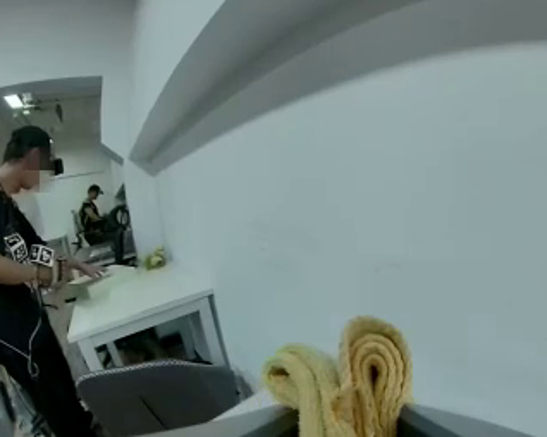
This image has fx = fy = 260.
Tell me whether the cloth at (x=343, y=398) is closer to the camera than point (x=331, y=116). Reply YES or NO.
YES
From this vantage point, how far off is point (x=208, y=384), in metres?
The depth is 0.613 m.
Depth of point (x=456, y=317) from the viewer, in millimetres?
Roughly 273 mm from the viewpoint.
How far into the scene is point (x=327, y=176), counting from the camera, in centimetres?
Somewhere near 48.2 cm.
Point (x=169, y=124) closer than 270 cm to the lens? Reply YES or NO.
YES
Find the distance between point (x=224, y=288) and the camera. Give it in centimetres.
101.8 cm, roughly.
